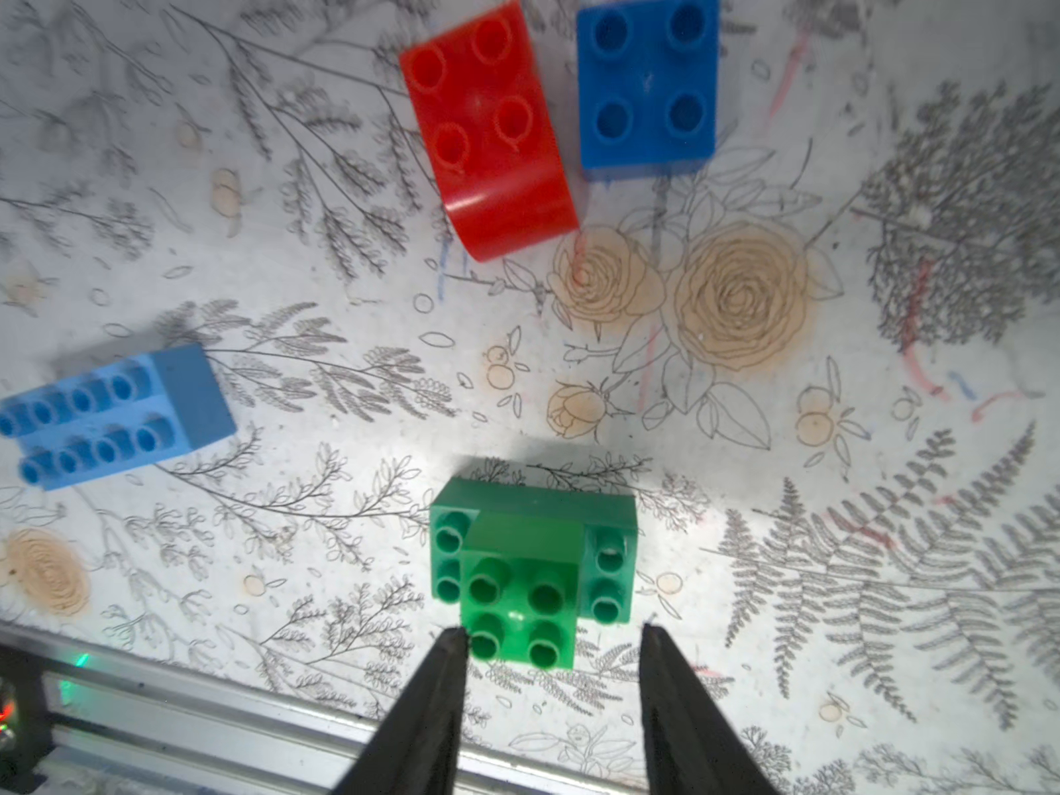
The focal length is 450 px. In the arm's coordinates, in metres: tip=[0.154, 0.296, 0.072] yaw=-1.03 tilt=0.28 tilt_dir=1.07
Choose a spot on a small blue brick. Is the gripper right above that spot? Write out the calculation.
Small blue brick: pixel (118, 418)
Going straight down, the gripper lands at: (564, 601)
Gap right in the image ≈ -0.146 m
Gap up in the image ≈ 0.032 m
Image right, in the arm's axes = (cos(yaw), sin(yaw)) = (cos(-1.03), sin(-1.03)) = (0.515, -0.857)
Image up, in the arm's axes = (-sin(yaw), cos(yaw)) = (0.857, 0.515)
Move = gap right × image right + gap up × image up = -0.146 × (0.515, -0.857) + 0.032 × (0.857, 0.515) = (-0.048, 0.142) m
New position = tip + move = (0.154, 0.296) + (-0.048, 0.142) = (0.106, 0.438) m
Length of the move = √((-0.048)² + 0.142²) = 0.150 m
Lined up (within 0.02 m)? 0.150 ≥ 0.02, so no
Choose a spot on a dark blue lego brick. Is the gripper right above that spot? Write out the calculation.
Dark blue lego brick: pixel (644, 45)
Going straight down, the gripper lands at: (564, 601)
Gap right in the image ≈ 0.015 m
Gap up in the image ≈ 0.120 m
Image right, in the arm's axes = (cos(yaw), sin(yaw)) = (cos(-1.03), sin(-1.03)) = (0.515, -0.857)
Image up, in the arm's axes = (-sin(yaw), cos(yaw)) = (0.857, 0.515)
Move = gap right × image right + gap up × image up = 0.015 × (0.515, -0.857) + 0.120 × (0.857, 0.515) = (0.111, 0.049) m
New position = tip + move = (0.154, 0.296) + (0.111, 0.049) = (0.265, 0.345) m
Length of the move = √(0.111² + 0.049²) = 0.121 m
Lined up (within 0.02 m)? 0.121 ≥ 0.02, so no
